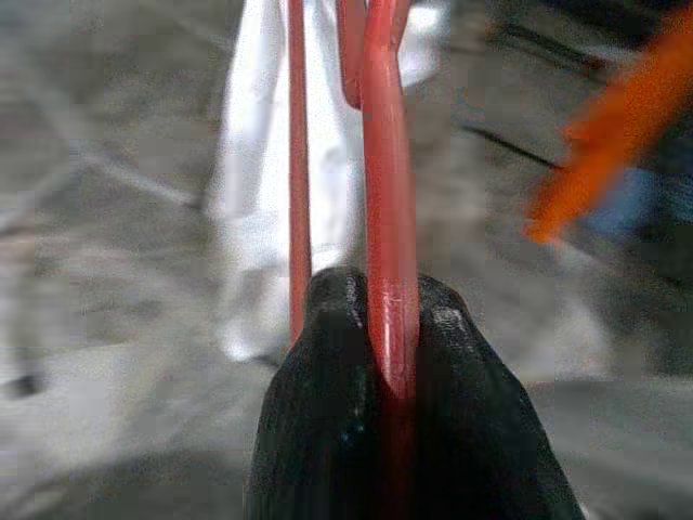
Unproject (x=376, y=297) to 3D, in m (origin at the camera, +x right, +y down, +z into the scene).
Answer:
(0.004, 0.006, 0.068)

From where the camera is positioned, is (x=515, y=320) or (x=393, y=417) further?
(x=515, y=320)

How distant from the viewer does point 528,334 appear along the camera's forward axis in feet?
3.011

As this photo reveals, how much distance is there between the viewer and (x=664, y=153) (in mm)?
902

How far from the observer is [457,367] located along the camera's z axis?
60 millimetres

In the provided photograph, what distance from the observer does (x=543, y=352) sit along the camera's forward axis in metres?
0.901

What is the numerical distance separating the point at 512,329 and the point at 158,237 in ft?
2.522

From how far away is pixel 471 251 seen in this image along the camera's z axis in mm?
1024

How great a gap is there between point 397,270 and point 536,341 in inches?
37.00

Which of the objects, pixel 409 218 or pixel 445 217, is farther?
pixel 445 217

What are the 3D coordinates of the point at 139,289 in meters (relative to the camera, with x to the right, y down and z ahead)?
(-0.418, 0.059, 0.874)

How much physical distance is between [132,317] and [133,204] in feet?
0.844

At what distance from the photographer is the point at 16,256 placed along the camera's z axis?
84.5 centimetres

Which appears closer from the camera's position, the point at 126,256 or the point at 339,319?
the point at 339,319

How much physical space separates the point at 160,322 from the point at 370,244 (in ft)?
2.892

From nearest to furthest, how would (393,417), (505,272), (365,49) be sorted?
(393,417) < (365,49) < (505,272)

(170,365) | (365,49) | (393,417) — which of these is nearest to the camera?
(393,417)

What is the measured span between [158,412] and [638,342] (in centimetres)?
100.1

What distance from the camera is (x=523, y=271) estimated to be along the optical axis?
40.02 inches

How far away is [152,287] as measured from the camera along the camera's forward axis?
0.882 meters

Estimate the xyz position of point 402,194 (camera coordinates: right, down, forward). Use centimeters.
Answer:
(0.9, -1.1, 7.4)

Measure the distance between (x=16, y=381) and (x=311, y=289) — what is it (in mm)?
911

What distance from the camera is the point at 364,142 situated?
8.1 centimetres
